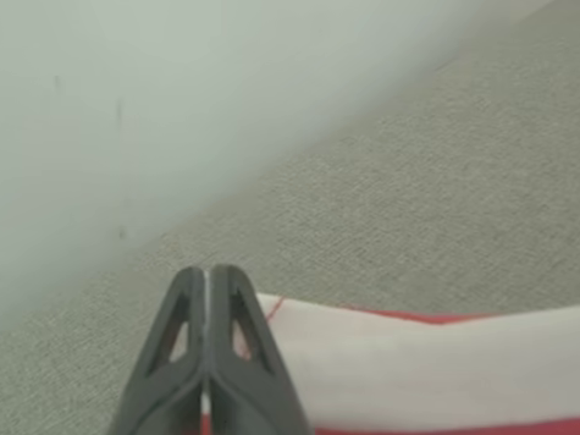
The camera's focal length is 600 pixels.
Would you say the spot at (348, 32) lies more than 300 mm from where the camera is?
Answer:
yes
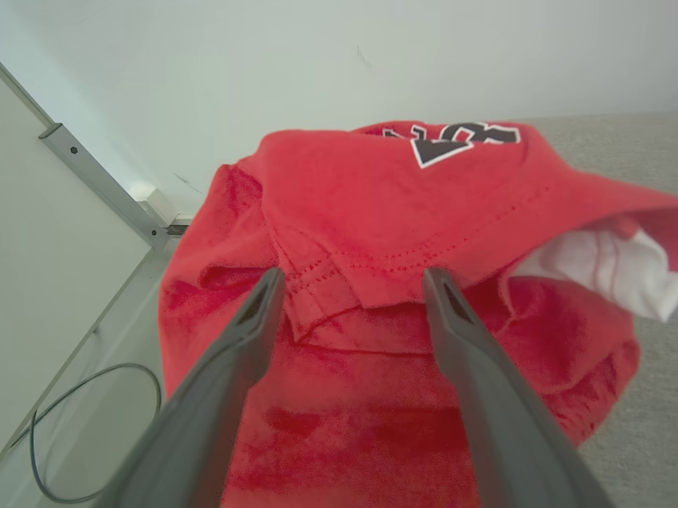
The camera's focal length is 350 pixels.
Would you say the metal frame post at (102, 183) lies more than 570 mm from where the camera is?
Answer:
yes
